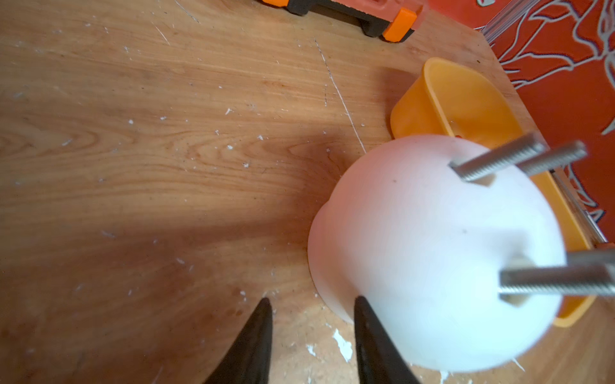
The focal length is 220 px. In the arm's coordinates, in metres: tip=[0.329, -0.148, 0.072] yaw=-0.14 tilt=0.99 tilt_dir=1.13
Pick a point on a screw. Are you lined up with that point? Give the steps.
Screw: at (520, 149)
Spot straight below the gripper: (276, 304)
Gap right in the image ~ 0.048 m
Gap up in the image ~ 0.046 m
Image right, in the arm's axes = (cos(yaw), sin(yaw)) = (cos(-0.14), sin(-0.14)) = (0.990, -0.140)
Image up, in the arm's axes = (-sin(yaw), cos(yaw)) = (0.140, 0.990)
Move = gap right * image right + gap up * image up = 0.048 * (0.990, -0.140) + 0.046 * (0.140, 0.990) = (0.054, 0.039) m
Target = tip + move = (0.329, -0.148) + (0.054, 0.039) = (0.383, -0.109) m
Distance to move = sqrt(0.054**2 + 0.039**2) = 0.067 m
Lined up (within 0.02 m)? 0.067 >= 0.02, so no
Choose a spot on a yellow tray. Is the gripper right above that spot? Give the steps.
Yellow tray: at (451, 103)
Spot straight below the gripper: (276, 304)
Gap right in the image ~ 0.217 m
Gap up in the image ~ 0.224 m
Image right, in the arm's axes = (cos(yaw), sin(yaw)) = (cos(-0.14), sin(-0.14)) = (0.990, -0.140)
Image up, in the arm's axes = (-sin(yaw), cos(yaw)) = (0.140, 0.990)
Move = gap right * image right + gap up * image up = 0.217 * (0.990, -0.140) + 0.224 * (0.140, 0.990) = (0.246, 0.191) m
Target = tip + move = (0.329, -0.148) + (0.246, 0.191) = (0.575, 0.043) m
Distance to move = sqrt(0.246**2 + 0.191**2) = 0.311 m
Lined up (within 0.02 m)? 0.311 >= 0.02, so no
